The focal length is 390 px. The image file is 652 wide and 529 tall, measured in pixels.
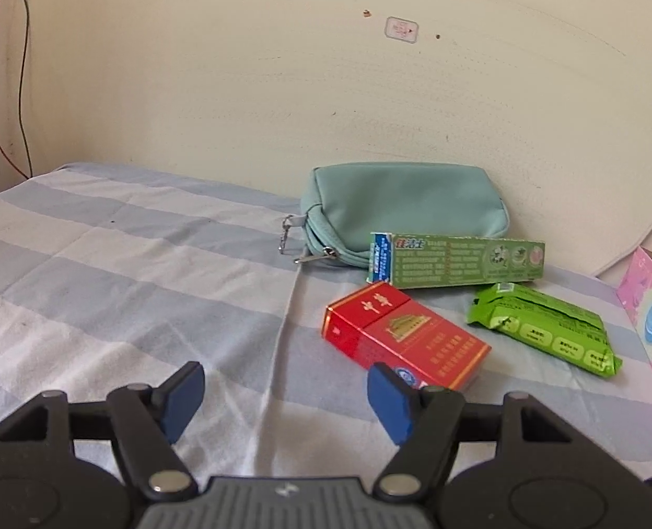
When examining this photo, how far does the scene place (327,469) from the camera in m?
0.15

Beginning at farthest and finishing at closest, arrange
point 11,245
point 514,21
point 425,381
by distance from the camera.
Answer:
point 514,21 > point 11,245 > point 425,381

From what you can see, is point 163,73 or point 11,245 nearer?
point 11,245

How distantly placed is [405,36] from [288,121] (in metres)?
0.16

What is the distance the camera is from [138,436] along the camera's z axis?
68 millimetres

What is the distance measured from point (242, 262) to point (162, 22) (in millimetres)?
326

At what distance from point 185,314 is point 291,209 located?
0.21 meters

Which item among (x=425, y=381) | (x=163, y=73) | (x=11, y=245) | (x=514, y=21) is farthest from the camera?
(x=163, y=73)

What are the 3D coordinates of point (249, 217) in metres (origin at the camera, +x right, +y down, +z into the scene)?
(-0.073, -0.045, 0.370)

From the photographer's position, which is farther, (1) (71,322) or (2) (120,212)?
(2) (120,212)

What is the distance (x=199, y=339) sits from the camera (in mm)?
209

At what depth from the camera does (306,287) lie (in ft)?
0.91

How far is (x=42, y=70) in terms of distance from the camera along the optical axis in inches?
15.94

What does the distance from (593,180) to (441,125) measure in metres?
0.21

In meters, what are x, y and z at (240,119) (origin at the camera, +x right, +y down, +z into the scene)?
(-0.096, -0.169, 0.422)

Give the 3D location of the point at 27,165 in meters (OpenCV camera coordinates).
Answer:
(-0.469, -0.167, 0.474)

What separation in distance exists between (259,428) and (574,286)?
391mm

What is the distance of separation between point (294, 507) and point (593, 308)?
0.41 m

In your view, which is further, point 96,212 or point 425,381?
point 96,212

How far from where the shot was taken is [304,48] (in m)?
0.38

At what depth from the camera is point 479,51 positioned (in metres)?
0.35

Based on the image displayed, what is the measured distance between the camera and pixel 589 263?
1.423ft

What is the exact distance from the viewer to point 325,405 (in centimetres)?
18.5
